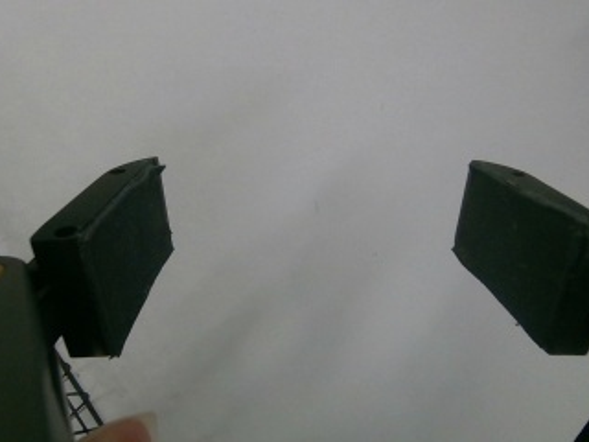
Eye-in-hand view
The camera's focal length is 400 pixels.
Depth-wise, of the point at [207, 67] and the point at [172, 290], the nearer is the point at [172, 290].
The photo places the point at [508, 350] at a depth of 0.16 metres.
The vector from the point at [137, 306] to the point at [91, 19] has a length of 0.19 metres.
The point at [411, 347] and the point at [172, 290] are 0.10 metres apart.
In camera coordinates, the point at [249, 181] has a depth of 0.18 metres.
The camera sees the point at [91, 19] at a depth of 0.21 metres.
Between the point at [411, 347] and the point at [137, 306], the lens is nearest to the point at [137, 306].
